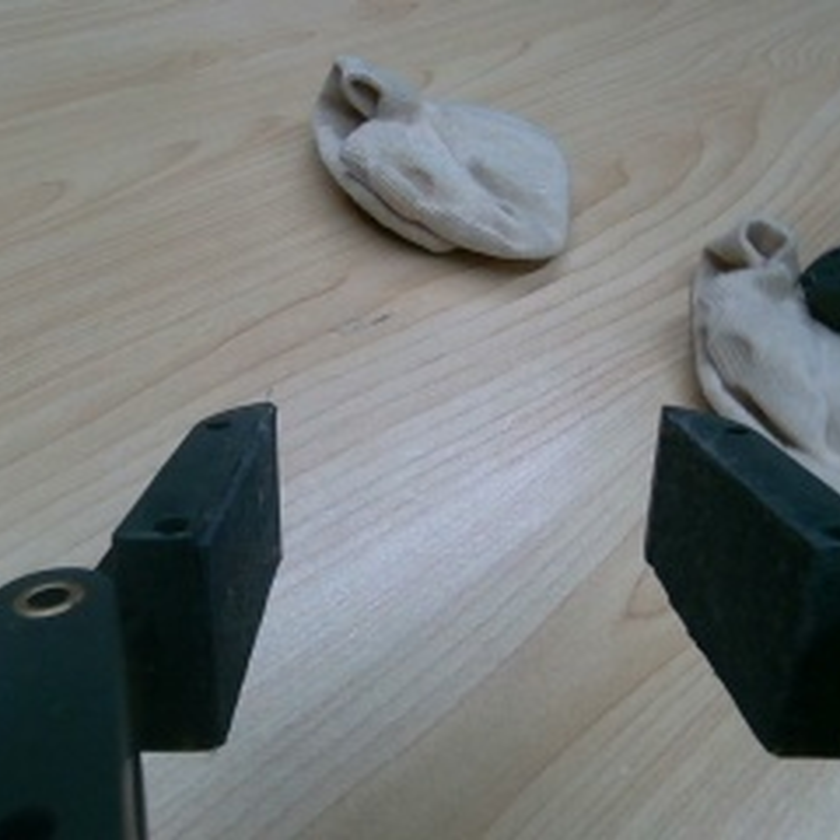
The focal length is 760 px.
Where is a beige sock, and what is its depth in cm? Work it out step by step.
Location: (446, 166)
Opposite edges: (312, 124), (565, 217)
Size in the image = sqrt((565 - 312)^2 + (217 - 124)^2) = 270 px
True size ≈ 9.4 cm
Distance from the camera = focal length * true size / size in the image = 760 * 9.4 / 270 = 26.5 cm
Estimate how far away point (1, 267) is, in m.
0.23
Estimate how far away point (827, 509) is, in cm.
7.5
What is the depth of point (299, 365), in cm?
21.1
